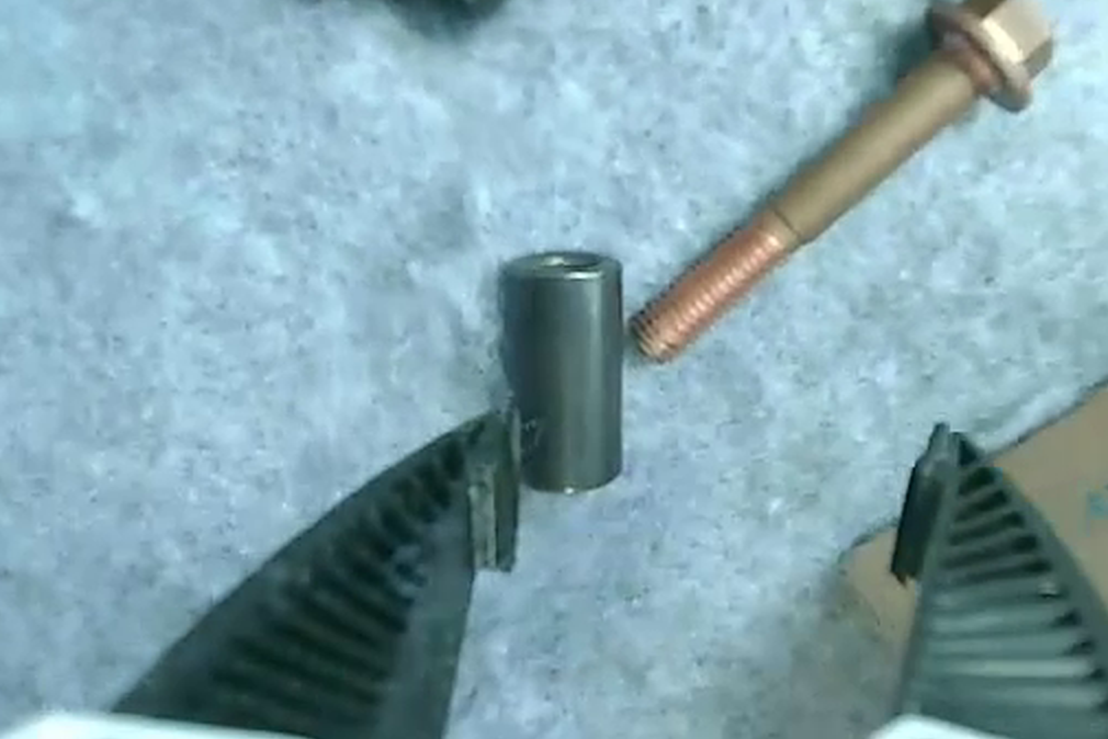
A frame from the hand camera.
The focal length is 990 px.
Relative to the bolt near column 850, row 158, is the camera's pointing error a leftward one?
Answer:
yes
Which way should the bolt near column 850, row 158 be pushed to move it toward the nearest side edge of the photo, right or left?
Answer:
right
